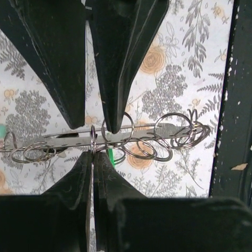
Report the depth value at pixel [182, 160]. 14.4 inches.
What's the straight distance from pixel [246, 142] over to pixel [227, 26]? 6.8 inches.
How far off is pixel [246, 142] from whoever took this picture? 14.3 inches.
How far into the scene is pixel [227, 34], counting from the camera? 13.3 inches.
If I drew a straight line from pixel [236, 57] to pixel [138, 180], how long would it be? 9.2 inches.
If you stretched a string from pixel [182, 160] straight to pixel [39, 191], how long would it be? 9.4 inches.
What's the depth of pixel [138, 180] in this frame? 14.4 inches.
